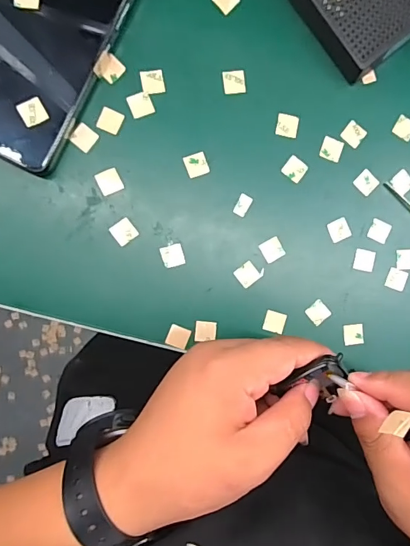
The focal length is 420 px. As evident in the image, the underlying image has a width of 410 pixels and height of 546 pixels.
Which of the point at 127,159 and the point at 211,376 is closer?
the point at 211,376

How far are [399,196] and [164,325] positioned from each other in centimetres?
20.5

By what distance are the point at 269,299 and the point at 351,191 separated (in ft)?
0.341

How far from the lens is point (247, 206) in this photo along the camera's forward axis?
32.2 centimetres

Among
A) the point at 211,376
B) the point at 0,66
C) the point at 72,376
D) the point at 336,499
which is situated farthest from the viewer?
the point at 72,376

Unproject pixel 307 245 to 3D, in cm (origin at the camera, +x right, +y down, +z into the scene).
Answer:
(8.0, -1.9, 31.8)

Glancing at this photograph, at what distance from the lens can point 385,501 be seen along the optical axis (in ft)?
0.714

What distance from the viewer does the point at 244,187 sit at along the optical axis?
322mm

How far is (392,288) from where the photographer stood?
314mm

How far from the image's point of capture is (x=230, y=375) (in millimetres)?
213

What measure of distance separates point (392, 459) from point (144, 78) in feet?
0.989

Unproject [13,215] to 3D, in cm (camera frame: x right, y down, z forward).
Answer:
(-13.0, -3.8, 32.9)

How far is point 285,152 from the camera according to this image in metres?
0.322

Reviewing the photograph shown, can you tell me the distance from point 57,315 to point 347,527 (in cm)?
25.5

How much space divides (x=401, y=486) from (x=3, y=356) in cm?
102.1

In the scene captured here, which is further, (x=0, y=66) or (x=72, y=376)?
(x=72, y=376)

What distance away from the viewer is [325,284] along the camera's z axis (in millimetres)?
317

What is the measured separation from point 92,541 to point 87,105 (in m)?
0.276

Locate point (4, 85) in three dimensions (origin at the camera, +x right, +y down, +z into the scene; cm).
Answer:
(-12.8, -12.1, 32.0)

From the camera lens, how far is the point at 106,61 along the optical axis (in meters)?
0.323

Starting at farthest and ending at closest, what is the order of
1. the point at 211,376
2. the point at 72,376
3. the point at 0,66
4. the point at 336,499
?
the point at 72,376
the point at 0,66
the point at 336,499
the point at 211,376

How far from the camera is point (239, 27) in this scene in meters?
0.327

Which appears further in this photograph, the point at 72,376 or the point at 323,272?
the point at 72,376
